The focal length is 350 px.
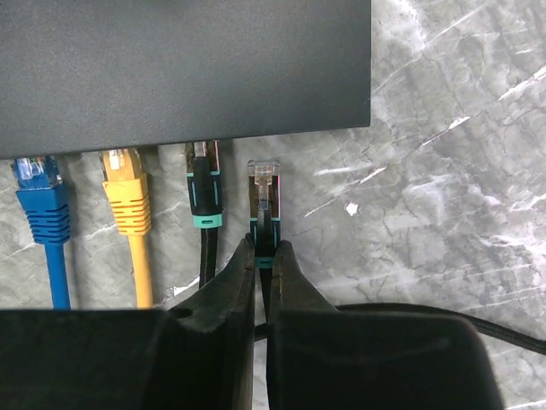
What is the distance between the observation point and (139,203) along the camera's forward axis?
12.8cm

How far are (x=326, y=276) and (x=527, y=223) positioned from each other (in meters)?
0.098

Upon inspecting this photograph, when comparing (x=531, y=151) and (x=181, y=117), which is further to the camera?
(x=531, y=151)

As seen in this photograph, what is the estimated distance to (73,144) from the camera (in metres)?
0.109

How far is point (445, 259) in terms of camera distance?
0.164 meters

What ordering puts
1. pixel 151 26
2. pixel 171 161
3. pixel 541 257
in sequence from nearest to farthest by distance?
pixel 151 26 → pixel 171 161 → pixel 541 257

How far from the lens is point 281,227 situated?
0.497 ft

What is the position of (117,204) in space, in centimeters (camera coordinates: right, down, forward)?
(-5.5, 0.0, 12.7)

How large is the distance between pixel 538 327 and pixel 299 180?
154mm

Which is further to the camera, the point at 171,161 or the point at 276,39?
the point at 171,161

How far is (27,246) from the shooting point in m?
0.144

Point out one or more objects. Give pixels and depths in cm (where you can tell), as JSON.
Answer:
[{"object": "clear-tipped black plug", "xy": [264, 184]}, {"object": "flat matte black switch box", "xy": [165, 63], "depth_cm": 10.5}]

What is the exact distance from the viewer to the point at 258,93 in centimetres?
11.0

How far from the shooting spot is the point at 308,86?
110mm

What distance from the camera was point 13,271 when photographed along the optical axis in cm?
14.7

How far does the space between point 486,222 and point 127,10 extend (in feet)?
0.541

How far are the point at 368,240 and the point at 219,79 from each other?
95mm

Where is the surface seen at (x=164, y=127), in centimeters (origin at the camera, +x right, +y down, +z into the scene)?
(-3.4, -2.4, 11.0)
